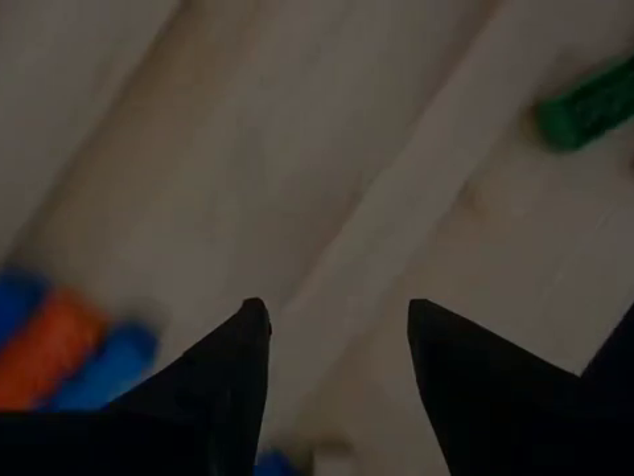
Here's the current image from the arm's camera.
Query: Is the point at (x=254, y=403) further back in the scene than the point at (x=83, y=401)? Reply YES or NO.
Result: NO
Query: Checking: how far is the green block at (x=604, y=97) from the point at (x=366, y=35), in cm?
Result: Approx. 13.7 cm
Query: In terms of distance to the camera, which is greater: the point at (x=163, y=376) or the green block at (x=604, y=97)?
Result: The green block at (x=604, y=97)
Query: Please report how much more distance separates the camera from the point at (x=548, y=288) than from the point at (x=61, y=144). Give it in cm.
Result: Approx. 6.7 cm
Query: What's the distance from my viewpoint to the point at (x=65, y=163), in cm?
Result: Approx. 21.5 cm
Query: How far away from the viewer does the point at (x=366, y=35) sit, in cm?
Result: Approx. 23.4 cm
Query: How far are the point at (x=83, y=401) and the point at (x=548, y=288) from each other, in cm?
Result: Approx. 28.0 cm
